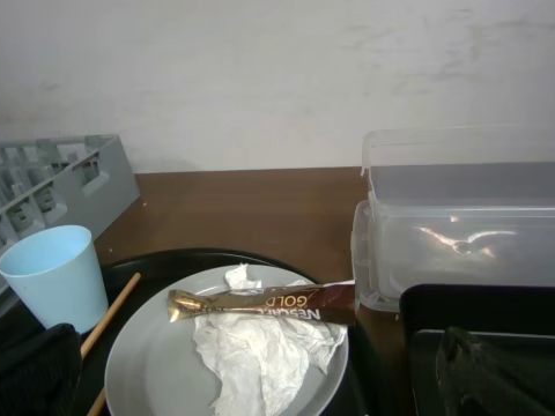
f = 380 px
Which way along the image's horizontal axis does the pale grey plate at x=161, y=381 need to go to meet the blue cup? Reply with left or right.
left
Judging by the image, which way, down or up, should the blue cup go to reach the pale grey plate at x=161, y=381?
down
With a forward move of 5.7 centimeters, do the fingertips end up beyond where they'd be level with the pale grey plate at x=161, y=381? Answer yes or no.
No
